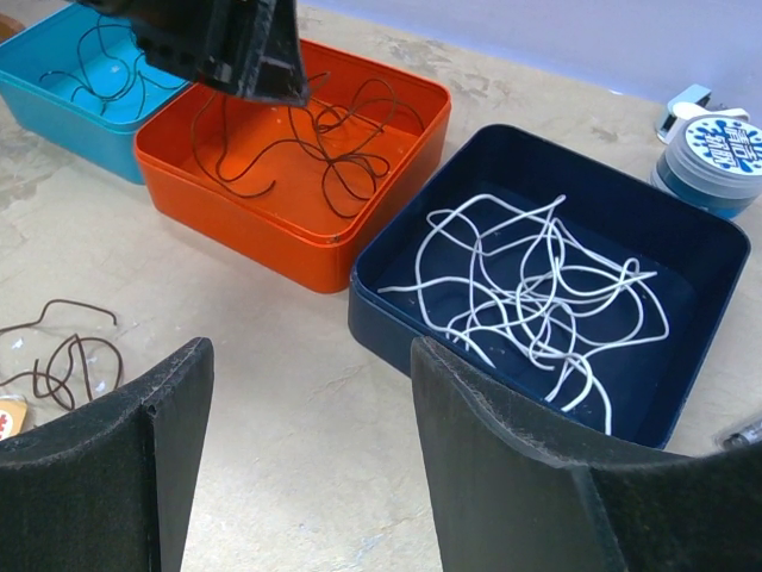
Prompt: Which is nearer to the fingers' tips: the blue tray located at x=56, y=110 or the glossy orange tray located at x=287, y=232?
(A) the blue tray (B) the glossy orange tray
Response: B

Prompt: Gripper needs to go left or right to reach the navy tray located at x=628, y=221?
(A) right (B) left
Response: A

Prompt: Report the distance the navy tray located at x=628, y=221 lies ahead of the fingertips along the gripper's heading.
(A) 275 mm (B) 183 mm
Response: B

